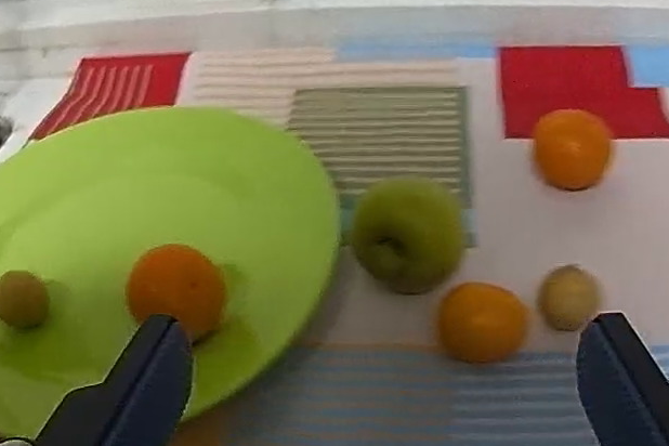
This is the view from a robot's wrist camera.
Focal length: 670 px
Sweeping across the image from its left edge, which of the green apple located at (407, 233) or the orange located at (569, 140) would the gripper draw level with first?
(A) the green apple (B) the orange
(A) the green apple
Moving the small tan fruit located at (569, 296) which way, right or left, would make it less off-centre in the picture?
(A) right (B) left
(B) left
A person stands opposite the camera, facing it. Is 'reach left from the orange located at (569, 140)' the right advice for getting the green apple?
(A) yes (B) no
(B) no
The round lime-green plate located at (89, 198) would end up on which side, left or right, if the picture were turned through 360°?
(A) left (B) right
(A) left
